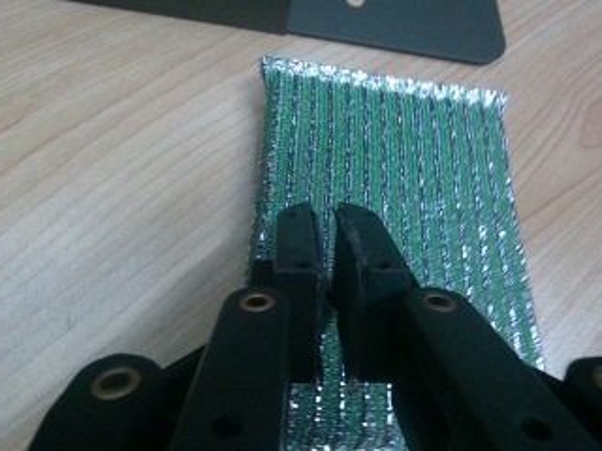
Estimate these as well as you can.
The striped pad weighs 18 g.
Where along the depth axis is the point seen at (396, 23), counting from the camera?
18.3 centimetres.
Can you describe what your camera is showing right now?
I see a green and silver striped pad with a shiny edge lying on a light wood-grain surface. My black gripper fingers reach over it from the bottom of the view. A dark, flat object with a rounded corner is partly visible at the top.
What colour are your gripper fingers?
My gripper fingers are black.
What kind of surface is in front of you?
It is a light-coloured surface with a wood grain.
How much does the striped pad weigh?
The striped pad weighs 18 g.
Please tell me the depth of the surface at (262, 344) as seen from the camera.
I'd estimate 6.1 centimetres.
